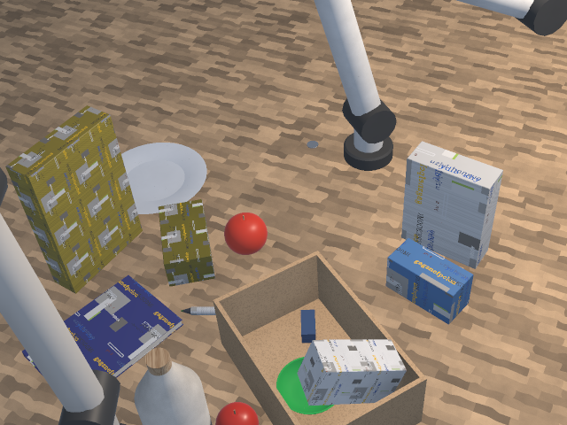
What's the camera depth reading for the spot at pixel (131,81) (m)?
1.89 meters.

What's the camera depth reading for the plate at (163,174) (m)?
1.61 meters.

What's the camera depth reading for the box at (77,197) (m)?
1.30 meters.

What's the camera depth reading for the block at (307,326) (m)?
1.27 meters.

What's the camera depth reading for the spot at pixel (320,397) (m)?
1.07 meters.

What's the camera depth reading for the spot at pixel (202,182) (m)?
1.57 meters.

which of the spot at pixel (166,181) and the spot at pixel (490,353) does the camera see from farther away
The spot at pixel (166,181).

